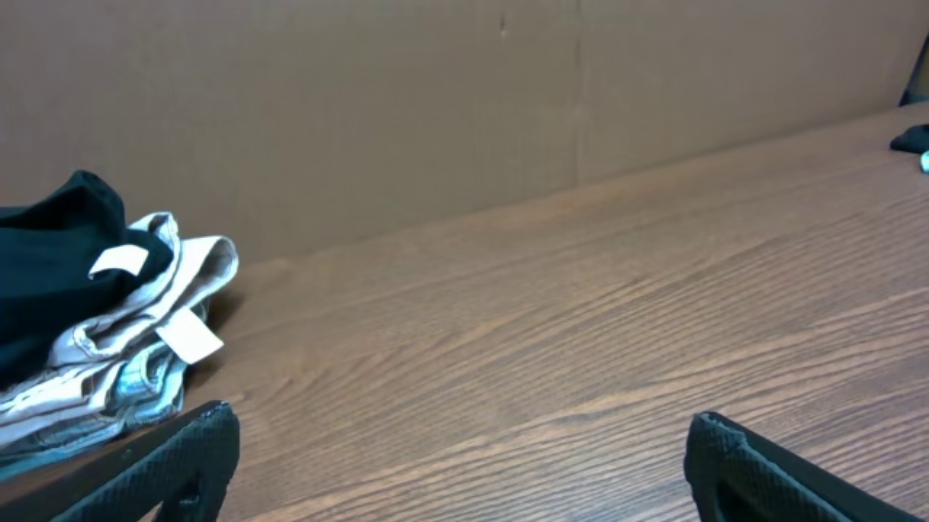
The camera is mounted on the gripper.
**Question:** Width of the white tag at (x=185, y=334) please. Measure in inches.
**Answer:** 1.3

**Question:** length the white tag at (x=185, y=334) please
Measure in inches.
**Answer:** 1.8

